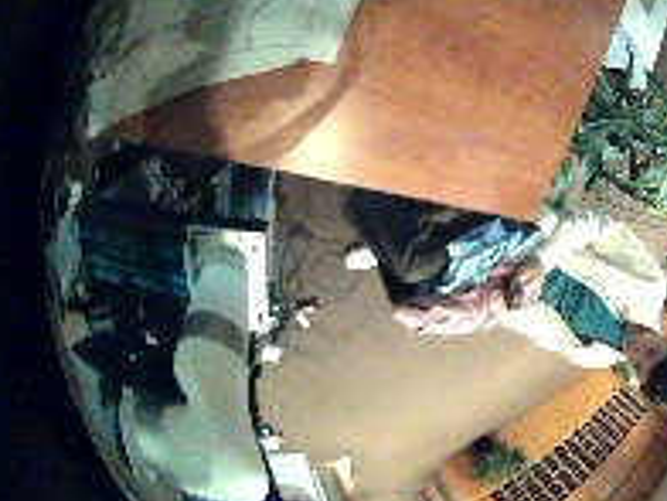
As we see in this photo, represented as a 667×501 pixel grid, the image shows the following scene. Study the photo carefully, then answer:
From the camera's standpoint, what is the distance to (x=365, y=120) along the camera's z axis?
0.301 meters

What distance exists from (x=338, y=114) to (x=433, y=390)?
2414mm

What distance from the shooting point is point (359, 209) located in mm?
878

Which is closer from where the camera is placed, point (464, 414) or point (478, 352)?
point (478, 352)

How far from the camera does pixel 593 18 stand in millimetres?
168

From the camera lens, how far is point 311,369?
1697 millimetres

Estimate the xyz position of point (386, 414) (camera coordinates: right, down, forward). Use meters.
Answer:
(0.296, 1.433, 2.151)

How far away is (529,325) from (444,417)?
2438 mm

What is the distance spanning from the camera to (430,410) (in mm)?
2297

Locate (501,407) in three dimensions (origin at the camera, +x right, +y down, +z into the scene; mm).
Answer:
(1975, 2325, 2798)

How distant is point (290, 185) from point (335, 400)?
61.52 inches

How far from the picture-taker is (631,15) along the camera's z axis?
0.720 ft

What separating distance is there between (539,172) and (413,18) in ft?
1.089

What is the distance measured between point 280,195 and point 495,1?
38.93 inches

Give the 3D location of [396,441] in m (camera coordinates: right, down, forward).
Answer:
(0.398, 2.078, 2.539)

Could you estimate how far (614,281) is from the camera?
0.408 m

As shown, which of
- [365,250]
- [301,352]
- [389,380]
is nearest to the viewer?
[365,250]

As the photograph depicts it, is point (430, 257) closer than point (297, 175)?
Yes

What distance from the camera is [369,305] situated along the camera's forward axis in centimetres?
146.2

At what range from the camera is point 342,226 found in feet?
3.926

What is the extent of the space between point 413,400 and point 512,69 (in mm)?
2478

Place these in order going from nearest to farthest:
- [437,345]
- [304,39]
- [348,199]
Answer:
[304,39]
[348,199]
[437,345]

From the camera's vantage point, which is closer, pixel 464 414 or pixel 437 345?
pixel 437 345
